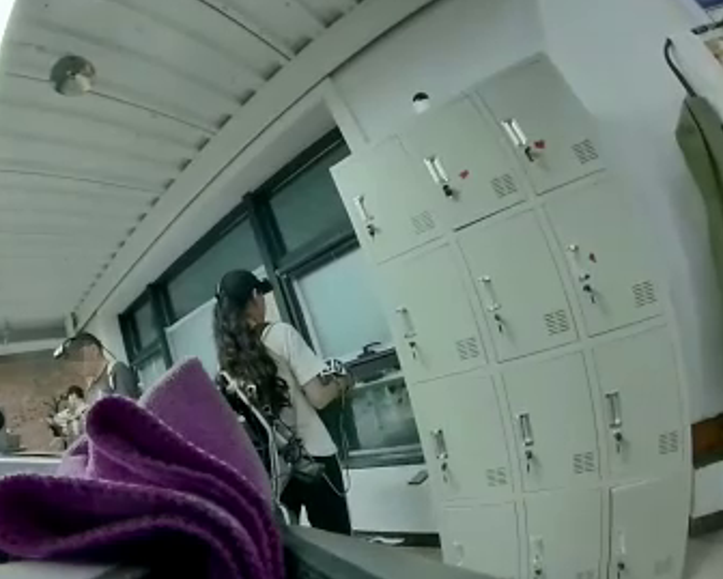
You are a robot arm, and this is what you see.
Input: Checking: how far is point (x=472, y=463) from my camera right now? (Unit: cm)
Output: 108.7 cm
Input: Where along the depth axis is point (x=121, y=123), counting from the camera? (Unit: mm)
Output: 1691 mm
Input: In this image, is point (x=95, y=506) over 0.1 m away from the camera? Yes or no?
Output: no
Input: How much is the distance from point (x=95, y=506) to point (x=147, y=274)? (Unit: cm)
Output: 359.6 cm
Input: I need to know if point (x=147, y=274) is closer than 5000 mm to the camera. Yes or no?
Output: yes
